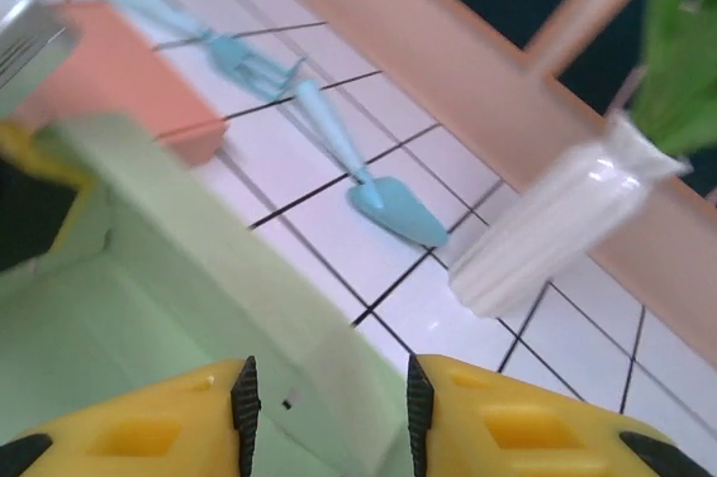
Input: If the photo were rotated 180 degrees, which side of the vase would the teal trowel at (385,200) be on, left or right?
Output: right
Input: If the camera pans right, does the vase leave the frame later or earlier than whatever is at the centre right now?
Output: later
